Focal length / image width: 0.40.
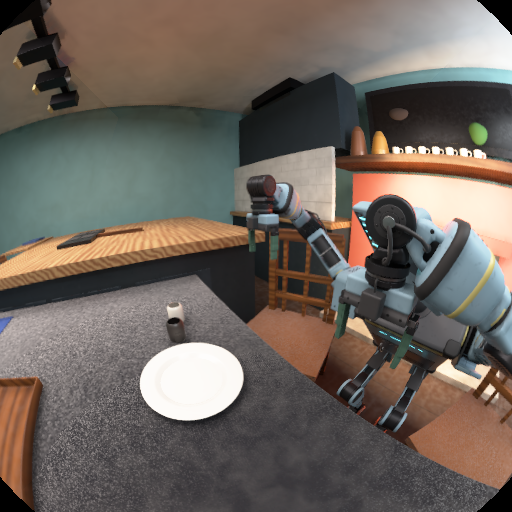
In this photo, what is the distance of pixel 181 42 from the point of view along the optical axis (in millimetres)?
1037

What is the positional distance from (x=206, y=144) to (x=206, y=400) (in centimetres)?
337.1

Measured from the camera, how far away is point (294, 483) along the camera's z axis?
6.99 inches

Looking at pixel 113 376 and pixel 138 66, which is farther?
pixel 138 66

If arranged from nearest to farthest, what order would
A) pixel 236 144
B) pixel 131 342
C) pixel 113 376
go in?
pixel 113 376 < pixel 131 342 < pixel 236 144

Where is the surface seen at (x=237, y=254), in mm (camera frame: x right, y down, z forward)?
(-114, -9, 1251)

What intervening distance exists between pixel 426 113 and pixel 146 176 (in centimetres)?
349.8

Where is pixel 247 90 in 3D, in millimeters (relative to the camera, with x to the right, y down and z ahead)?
(-119, -2309, 2189)

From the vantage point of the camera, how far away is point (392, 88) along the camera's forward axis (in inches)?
49.16

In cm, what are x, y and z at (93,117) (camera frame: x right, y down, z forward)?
(-235.1, -200.4, 178.3)

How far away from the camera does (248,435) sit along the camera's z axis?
28.4 centimetres

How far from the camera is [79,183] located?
1.973 metres

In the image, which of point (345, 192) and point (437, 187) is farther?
point (345, 192)

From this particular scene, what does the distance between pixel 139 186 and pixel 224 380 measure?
9.664 feet

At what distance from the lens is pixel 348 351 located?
143.8cm

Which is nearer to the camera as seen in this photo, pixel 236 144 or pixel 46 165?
pixel 46 165

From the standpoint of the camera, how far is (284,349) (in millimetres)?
948

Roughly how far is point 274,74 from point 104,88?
2117mm

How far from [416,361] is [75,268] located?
4.956ft

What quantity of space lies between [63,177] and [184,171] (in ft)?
6.286

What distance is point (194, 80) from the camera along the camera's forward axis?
1.791 metres

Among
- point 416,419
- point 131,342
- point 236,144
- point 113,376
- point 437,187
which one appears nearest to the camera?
point 113,376

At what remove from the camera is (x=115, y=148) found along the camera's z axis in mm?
2144
